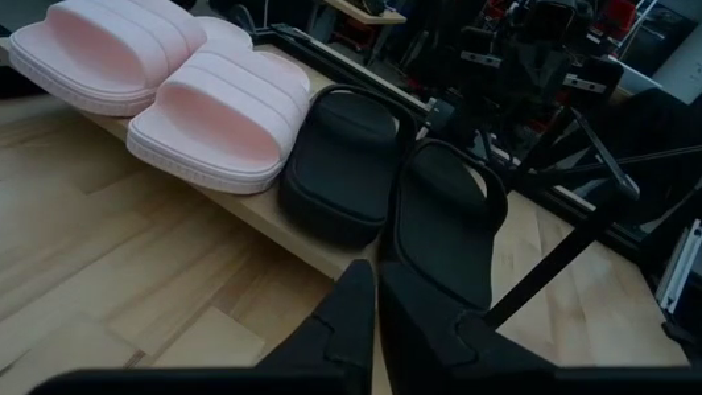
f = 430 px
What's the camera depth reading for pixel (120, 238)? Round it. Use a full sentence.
Seen from the camera, pixel (120, 238) lies at a depth of 28 cm.
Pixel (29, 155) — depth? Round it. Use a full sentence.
The distance from the camera to pixel (29, 155) is 30 cm.
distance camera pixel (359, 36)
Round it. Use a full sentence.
Seen from the camera, pixel (359, 36) lies at a depth of 350 cm.
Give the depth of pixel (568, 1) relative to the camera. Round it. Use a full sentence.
The distance between the lens and pixel (568, 1) is 52 cm.
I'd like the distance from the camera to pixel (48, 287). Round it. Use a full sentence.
The z-distance from the camera to pixel (48, 287) is 23 cm.
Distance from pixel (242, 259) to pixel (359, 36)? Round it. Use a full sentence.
Measured in 3D, the distance from pixel (359, 36) to pixel (242, 259) is 346 cm.
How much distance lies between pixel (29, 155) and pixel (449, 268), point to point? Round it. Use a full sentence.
The estimated distance from pixel (449, 268) to pixel (29, 155) is 31 cm.
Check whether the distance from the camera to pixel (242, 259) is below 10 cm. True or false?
false
